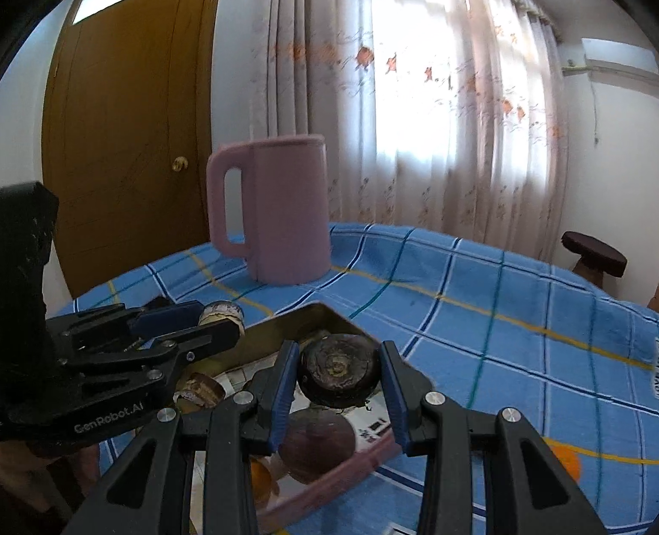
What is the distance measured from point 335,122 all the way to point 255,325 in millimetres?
902

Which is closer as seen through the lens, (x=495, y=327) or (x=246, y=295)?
(x=495, y=327)

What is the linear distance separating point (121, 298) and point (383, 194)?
103.2 centimetres

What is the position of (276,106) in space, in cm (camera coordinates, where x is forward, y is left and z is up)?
(78.8, 19.0, 57.0)

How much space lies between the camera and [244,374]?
0.224 meters

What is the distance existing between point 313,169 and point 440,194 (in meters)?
1.053

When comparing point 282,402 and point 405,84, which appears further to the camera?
point 405,84

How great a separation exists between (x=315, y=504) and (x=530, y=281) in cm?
35.2

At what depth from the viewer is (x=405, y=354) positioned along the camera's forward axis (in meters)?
0.245

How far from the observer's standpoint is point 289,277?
0.386m

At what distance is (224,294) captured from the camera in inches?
14.11

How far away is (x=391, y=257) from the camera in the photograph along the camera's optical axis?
1.309 feet

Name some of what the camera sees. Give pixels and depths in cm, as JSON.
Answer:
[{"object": "dark round fruit", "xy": [339, 373], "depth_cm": 10.2}, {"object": "round purple fruit", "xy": [319, 445], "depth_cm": 12.3}]

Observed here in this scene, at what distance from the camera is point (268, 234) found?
0.364 m

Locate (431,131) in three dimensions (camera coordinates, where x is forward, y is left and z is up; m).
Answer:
(1.059, -0.479, 0.649)

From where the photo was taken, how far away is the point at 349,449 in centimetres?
12.7

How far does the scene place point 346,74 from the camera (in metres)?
0.840

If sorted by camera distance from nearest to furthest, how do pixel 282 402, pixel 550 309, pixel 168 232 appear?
pixel 282 402 → pixel 550 309 → pixel 168 232
